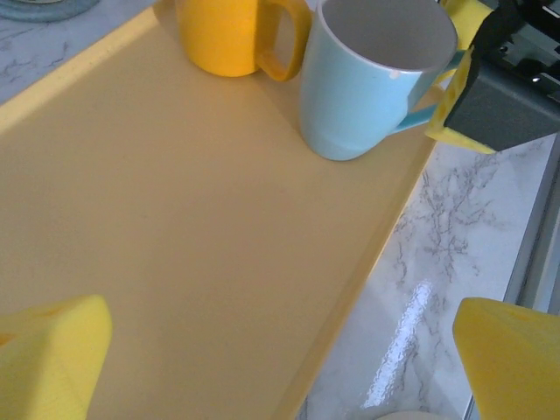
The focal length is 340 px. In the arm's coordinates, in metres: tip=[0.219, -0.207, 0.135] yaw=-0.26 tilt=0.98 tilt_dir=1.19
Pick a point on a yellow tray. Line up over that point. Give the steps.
Yellow tray: pixel (166, 190)
Where the gripper would land: (247, 346)
Error right in the picture ≈ -0.061 m
Error up in the picture ≈ 0.099 m
Picture right, in the arm's axes = (cos(yaw), sin(yaw)) = (cos(-0.26), sin(-0.26)) = (0.966, -0.257)
Picture up, in the arm's axes = (-sin(yaw), cos(yaw)) = (0.257, 0.966)
Move = error right * picture right + error up * picture up = -0.061 * (0.966, -0.257) + 0.099 * (0.257, 0.966) = (-0.033, 0.111) m
New position = tip + move = (0.219, -0.207) + (-0.033, 0.111) = (0.186, -0.096) m
Distance to move = sqrt((-0.033)^2 + 0.111^2) = 0.116 m
Lined up before moving (within 0.02 m)? 0.116 >= 0.02, so no
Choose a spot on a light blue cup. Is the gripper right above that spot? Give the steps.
Light blue cup: pixel (376, 52)
Where the gripper would land: (247, 346)
Error right in the picture ≈ 0.070 m
Error up in the picture ≈ 0.177 m
Picture right, in the arm's axes = (cos(yaw), sin(yaw)) = (cos(-0.26), sin(-0.26)) = (0.966, -0.257)
Picture up, in the arm's axes = (-sin(yaw), cos(yaw)) = (0.257, 0.966)
Move = error right * picture right + error up * picture up = 0.070 * (0.966, -0.257) + 0.177 * (0.257, 0.966) = (0.113, 0.153) m
New position = tip + move = (0.219, -0.207) + (0.113, 0.153) = (0.332, -0.054) m
Distance to move = sqrt(0.113^2 + 0.153^2) = 0.190 m
Lined up (within 0.02 m)? 0.190 >= 0.02, so no
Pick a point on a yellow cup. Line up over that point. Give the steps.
Yellow cup: pixel (228, 35)
Where the gripper would land: (247, 346)
Error right in the picture ≈ -0.029 m
Error up in the picture ≈ 0.202 m
Picture right, in the arm's axes = (cos(yaw), sin(yaw)) = (cos(-0.26), sin(-0.26)) = (0.966, -0.257)
Picture up, in the arm's axes = (-sin(yaw), cos(yaw)) = (0.257, 0.966)
Move = error right * picture right + error up * picture up = -0.029 * (0.966, -0.257) + 0.202 * (0.257, 0.966) = (0.024, 0.203) m
New position = tip + move = (0.219, -0.207) + (0.024, 0.203) = (0.243, -0.004) m
Distance to move = sqrt(0.024^2 + 0.203^2) = 0.204 m
Lined up before moving (within 0.02 m)? 0.204 >= 0.02, so no
